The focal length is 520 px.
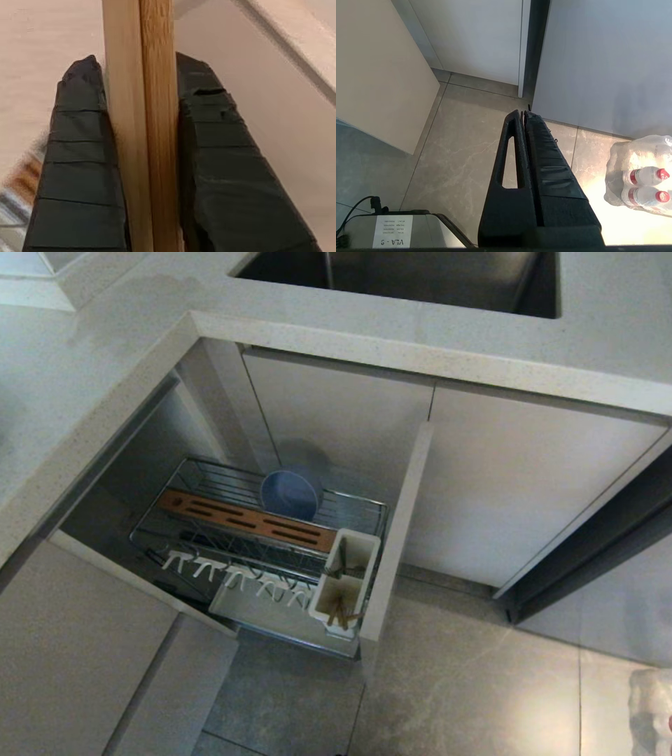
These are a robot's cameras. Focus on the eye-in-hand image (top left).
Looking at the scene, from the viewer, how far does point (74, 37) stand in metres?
0.302

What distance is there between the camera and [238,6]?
0.463 metres

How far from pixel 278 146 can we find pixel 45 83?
0.369 m

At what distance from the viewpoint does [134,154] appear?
0.106 meters

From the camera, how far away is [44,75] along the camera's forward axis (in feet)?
0.943

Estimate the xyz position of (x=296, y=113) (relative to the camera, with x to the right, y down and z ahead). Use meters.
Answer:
(0.125, -0.013, 0.543)

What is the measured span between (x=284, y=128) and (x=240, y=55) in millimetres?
105

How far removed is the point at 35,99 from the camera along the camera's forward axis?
28.2cm

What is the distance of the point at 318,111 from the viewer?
52.4 centimetres

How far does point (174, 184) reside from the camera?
10.9 centimetres

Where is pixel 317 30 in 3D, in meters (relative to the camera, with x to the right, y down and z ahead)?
(0.116, -0.076, 0.426)

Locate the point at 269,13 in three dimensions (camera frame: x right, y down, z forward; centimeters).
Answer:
(8.1, -9.2, 43.5)

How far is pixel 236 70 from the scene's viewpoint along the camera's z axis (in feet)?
1.756

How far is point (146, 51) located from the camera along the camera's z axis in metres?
0.105
